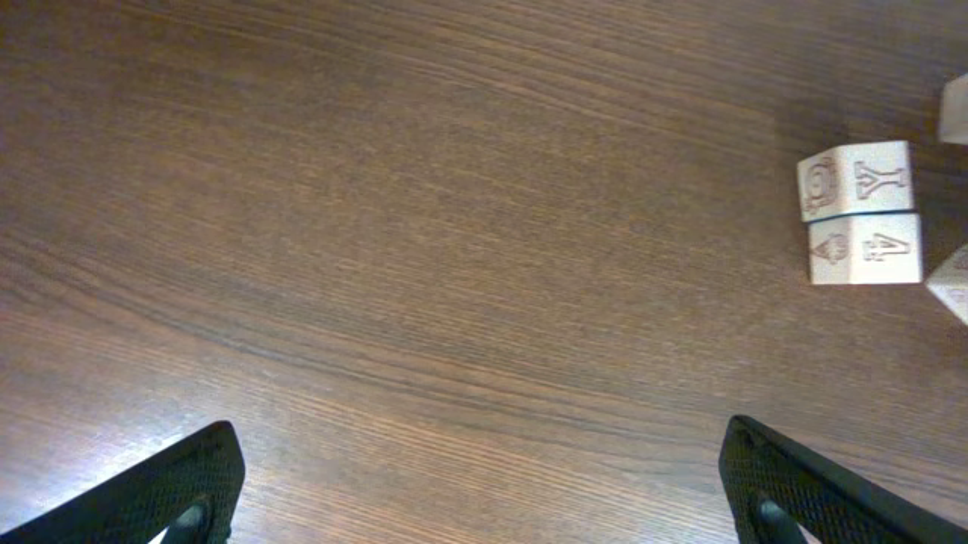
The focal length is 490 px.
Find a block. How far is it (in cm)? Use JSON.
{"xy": [865, 247], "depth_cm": 21.2}
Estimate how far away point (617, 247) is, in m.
0.248
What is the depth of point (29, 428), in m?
0.261
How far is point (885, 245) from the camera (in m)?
0.212
